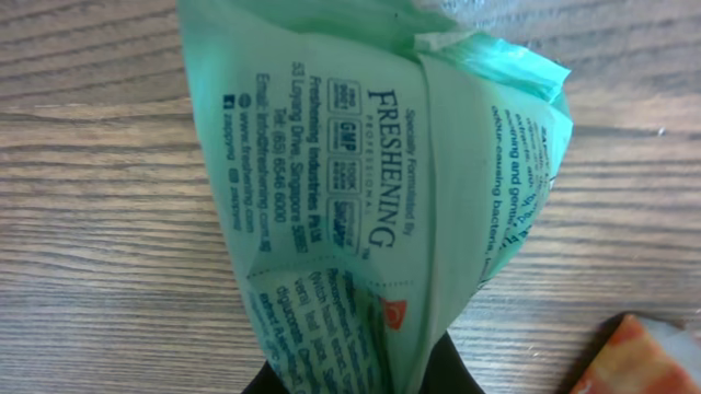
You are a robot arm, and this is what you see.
| closer to camera (the spot at column 288, row 339 vs the spot at column 187, row 119) | the spot at column 288, row 339 |
| the spot at column 417, row 364 range from camera | 2.7 inches |
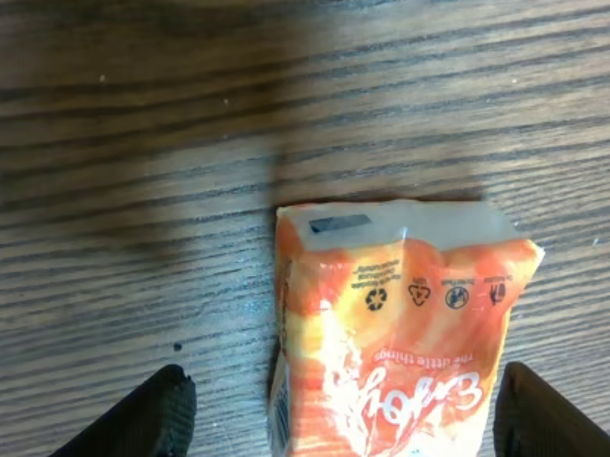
| the spot at column 61, row 303 range from camera | 4.6 inches |
